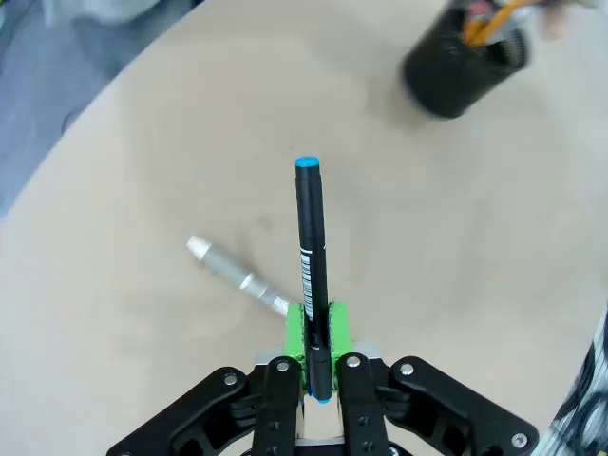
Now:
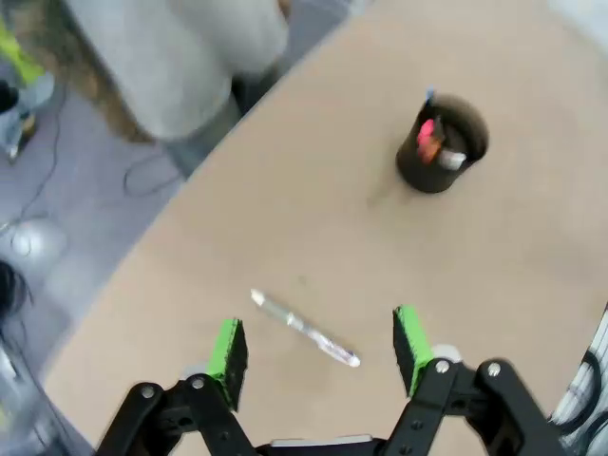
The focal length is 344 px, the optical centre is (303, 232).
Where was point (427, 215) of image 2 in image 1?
[437, 145]
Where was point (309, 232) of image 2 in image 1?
[278, 153]
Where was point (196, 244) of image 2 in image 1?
[113, 168]
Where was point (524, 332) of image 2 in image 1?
[545, 306]
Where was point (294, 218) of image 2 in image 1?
[258, 134]
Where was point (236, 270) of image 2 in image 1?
[168, 205]
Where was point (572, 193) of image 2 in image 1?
[587, 149]
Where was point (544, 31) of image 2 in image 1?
out of view
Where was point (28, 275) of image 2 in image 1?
out of view
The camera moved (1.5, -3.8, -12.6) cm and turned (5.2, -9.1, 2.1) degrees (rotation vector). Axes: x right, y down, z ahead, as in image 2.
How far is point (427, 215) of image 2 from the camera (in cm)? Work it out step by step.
Match in image 1: (437, 145)
Lens distortion: too large to triangulate
Depth by eye ≈ 40.0 cm
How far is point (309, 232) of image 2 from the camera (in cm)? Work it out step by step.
Match in image 1: (278, 153)
Lens distortion: small
With the camera's turn undone = (278, 153) rotated by (-5.2, 9.1, -2.1) degrees = (330, 185)
Disparity in y = 185 - 232 = -47 px
Pixels from centre = 185 - 232 = -47 px
Depth = (focal length × move down - pixels from centre × move ahead) / disparity = (344 × (-3.8) - (-47) × (-12.6)) / (-47) = (-1307.2 - 592.2) / (-47) = -1899.4 / (-47) = 40.4 cm
